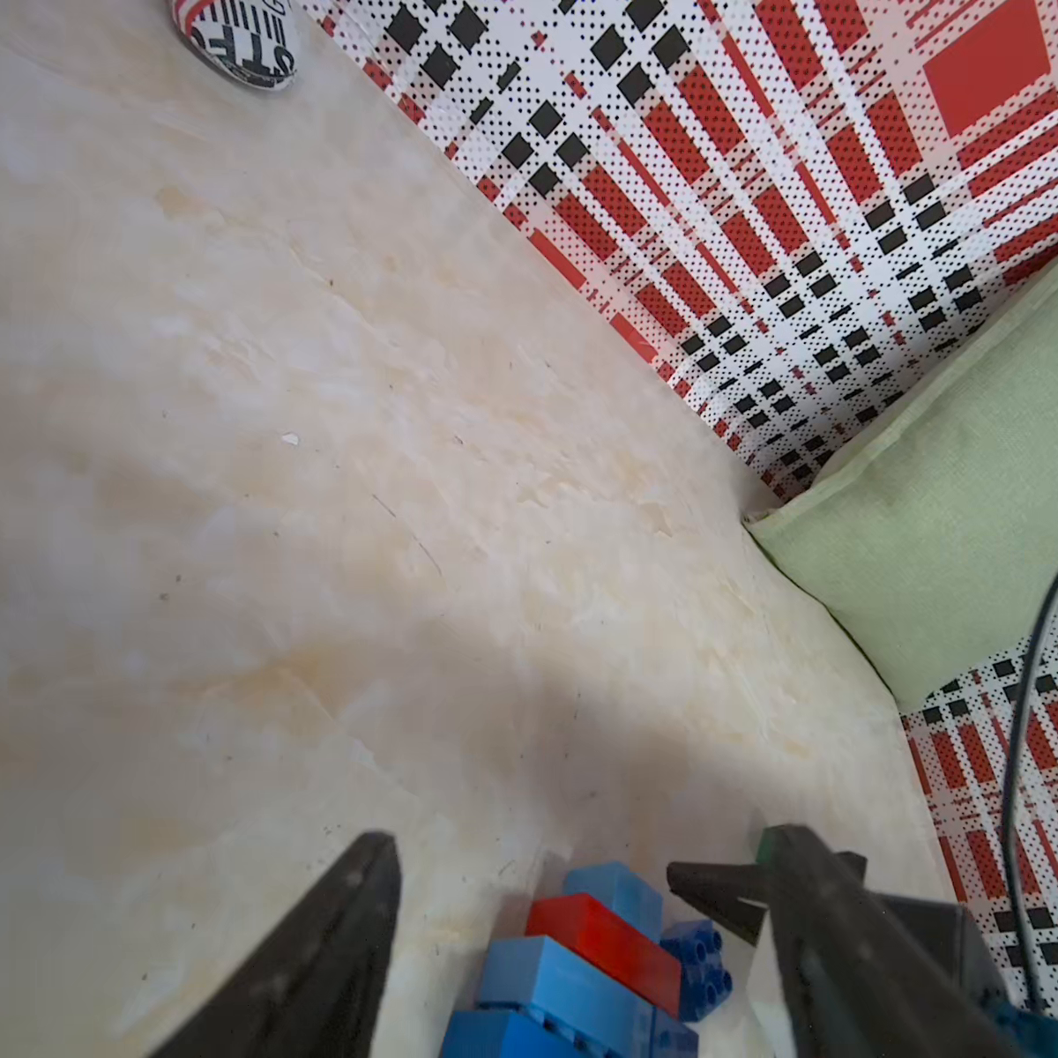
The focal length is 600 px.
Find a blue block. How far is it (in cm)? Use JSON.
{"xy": [611, 883], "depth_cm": 25.1}
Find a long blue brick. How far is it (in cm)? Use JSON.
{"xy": [499, 1026], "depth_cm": 19.5}
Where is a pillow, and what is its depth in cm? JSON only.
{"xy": [935, 526], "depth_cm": 58.1}
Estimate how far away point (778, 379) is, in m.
0.681
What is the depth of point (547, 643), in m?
0.324
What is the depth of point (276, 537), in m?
0.232
